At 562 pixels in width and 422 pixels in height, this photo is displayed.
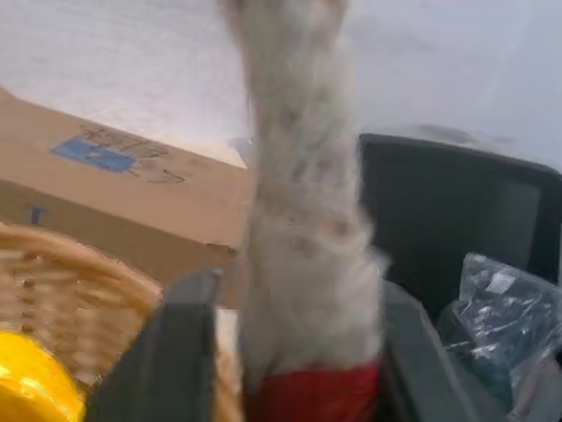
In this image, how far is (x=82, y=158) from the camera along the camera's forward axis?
15.33 inches

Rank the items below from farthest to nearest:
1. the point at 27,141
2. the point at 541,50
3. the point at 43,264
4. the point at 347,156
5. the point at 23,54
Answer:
the point at 541,50, the point at 23,54, the point at 27,141, the point at 43,264, the point at 347,156

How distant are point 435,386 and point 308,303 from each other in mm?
19

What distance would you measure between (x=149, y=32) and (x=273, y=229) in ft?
2.267

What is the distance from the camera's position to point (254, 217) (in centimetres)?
6.3

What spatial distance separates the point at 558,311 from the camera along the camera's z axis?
883 mm

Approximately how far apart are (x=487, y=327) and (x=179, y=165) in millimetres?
629

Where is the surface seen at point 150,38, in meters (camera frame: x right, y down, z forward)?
(-0.171, -0.225, 0.693)

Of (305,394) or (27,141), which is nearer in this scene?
(305,394)

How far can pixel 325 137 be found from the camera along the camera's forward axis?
6.0cm

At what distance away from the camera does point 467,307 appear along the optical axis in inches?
34.51

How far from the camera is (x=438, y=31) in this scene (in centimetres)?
85.2

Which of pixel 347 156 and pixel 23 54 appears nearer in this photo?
pixel 347 156

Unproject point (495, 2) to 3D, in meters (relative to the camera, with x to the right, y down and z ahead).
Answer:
(0.329, -0.320, 0.855)

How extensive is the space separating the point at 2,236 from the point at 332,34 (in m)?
0.181

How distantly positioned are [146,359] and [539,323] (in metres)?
0.931

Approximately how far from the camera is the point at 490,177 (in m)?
0.923

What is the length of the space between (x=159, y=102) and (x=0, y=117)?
339 mm

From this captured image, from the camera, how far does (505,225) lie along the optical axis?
0.940 m

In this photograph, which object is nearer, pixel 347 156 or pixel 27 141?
pixel 347 156

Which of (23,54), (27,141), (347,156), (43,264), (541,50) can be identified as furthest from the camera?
(541,50)

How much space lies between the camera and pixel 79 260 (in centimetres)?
20.1

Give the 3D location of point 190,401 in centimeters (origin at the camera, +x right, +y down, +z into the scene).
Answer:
(-1.0, 2.1, 5.7)
